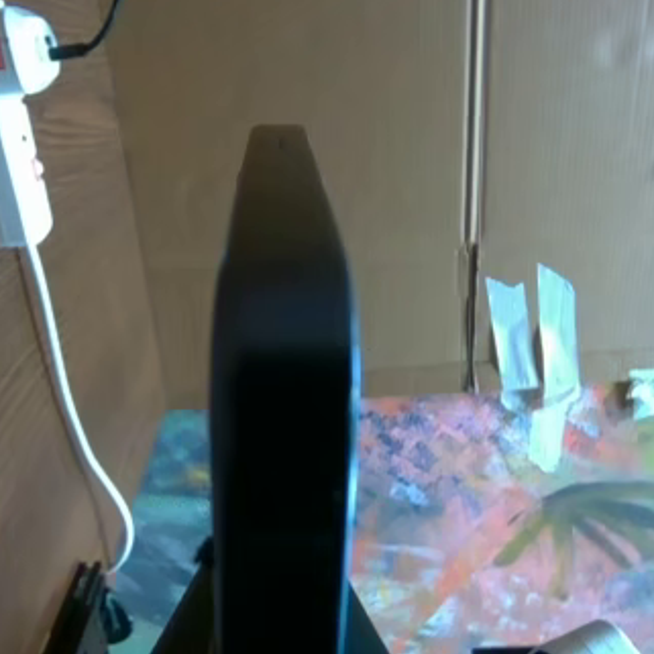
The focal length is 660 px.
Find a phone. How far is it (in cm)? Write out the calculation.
Position in the image: (284, 373)
Edges: (210, 422), (353, 423)
Apparent span = √((353 - 210)² + (423 - 422)²) = 143 px
Real span ≈ 1.1 cm
Depth = focal length × real span / apparent span = 660 × 1.1 / 143 = 5.1 cm
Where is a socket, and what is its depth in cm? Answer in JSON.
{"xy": [5, 127], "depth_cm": 43.8}
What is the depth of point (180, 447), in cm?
102.5
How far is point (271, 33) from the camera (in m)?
0.780
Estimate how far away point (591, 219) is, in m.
0.882
